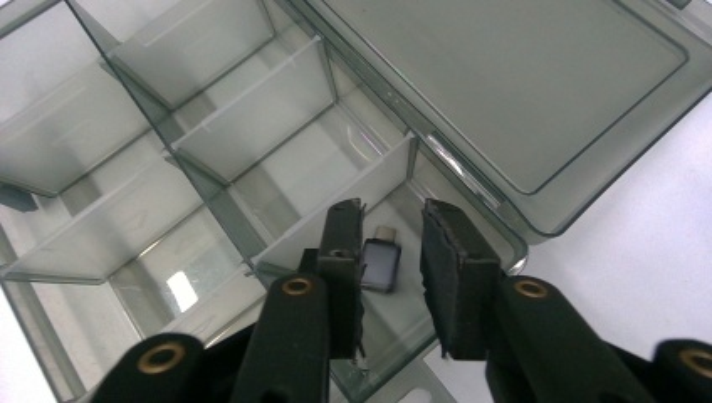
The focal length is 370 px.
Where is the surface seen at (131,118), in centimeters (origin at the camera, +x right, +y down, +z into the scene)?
(-9.7, -3.6, 15.7)

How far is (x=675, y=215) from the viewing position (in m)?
0.140

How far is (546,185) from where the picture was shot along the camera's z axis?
0.141 m

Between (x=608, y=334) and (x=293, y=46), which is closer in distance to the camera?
(x=608, y=334)

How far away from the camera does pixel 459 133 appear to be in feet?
0.499

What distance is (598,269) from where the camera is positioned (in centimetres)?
13.7

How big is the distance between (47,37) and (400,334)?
192mm

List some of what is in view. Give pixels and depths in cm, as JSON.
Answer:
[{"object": "small dark adapter", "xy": [380, 266], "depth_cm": 13.3}]

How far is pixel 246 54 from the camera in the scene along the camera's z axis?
0.562ft

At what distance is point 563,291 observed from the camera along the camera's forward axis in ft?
0.448

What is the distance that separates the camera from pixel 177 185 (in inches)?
5.26

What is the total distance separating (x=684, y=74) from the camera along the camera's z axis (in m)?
0.148

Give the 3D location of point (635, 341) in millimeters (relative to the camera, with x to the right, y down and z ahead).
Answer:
(100, 50, 130)

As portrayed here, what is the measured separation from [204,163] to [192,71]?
5.2cm

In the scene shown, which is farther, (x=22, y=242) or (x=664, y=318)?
(x=22, y=242)

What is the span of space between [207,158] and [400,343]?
0.098m

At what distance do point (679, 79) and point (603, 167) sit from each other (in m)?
0.050
